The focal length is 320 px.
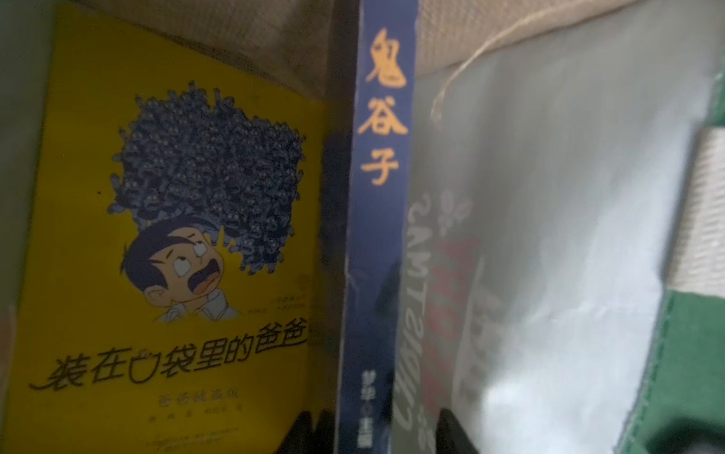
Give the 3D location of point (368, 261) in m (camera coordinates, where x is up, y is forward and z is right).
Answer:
(-0.007, 0.066, 0.001)

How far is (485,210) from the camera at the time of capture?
0.12m

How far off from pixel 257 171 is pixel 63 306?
4.19 inches

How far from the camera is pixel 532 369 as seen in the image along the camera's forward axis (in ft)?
0.33

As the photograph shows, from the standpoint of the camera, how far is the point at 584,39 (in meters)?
0.09

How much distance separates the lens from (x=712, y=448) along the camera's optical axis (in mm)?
76

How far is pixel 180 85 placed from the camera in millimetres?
167

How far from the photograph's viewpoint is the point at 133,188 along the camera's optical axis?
16.0 centimetres

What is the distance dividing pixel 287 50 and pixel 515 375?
0.15 metres

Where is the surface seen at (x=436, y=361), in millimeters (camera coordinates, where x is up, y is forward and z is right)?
(-54, 132, 32)

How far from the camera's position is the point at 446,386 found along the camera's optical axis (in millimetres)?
125

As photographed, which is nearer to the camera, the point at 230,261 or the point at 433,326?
the point at 433,326

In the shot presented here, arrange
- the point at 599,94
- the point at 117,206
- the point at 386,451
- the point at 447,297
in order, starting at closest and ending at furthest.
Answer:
the point at 386,451
the point at 599,94
the point at 447,297
the point at 117,206

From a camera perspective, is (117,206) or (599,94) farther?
(117,206)

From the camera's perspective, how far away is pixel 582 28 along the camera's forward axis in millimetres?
93

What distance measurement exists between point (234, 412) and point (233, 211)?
4.34 inches

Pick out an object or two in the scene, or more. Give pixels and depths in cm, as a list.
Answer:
- yellow book (140, 279): 16.2 cm
- navy book (378, 206): 6.6 cm

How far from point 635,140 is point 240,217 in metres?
0.17
